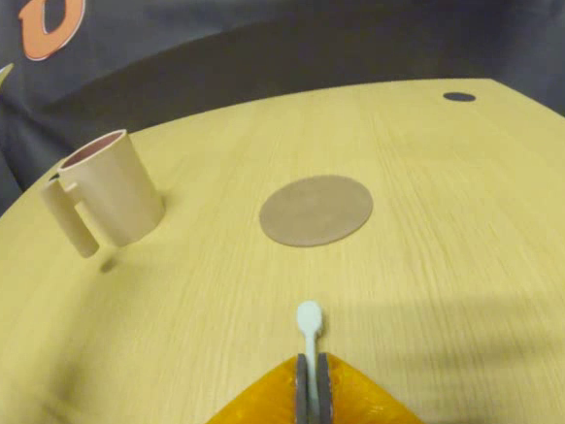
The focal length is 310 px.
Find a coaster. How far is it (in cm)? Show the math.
Pixel: (316, 210)
Opposite edges: (259, 219), (373, 203)
Apparent span = √((373 − 259)² + (219 − 203)²) = 115 px
Actual span ≈ 8.7 cm
Distance from the camera = focal length × actual span ÷ apparent span = 310 × 8.7 ÷ 115 = 23.5 cm
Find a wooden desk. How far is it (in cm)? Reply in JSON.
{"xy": [469, 259], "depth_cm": 17.0}
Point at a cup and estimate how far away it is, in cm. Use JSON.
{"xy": [110, 189], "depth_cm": 20.0}
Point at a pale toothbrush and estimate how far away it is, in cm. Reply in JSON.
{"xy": [309, 324], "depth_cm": 14.4}
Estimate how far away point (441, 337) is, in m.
0.135
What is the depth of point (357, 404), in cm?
10.0
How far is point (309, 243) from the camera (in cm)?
20.5
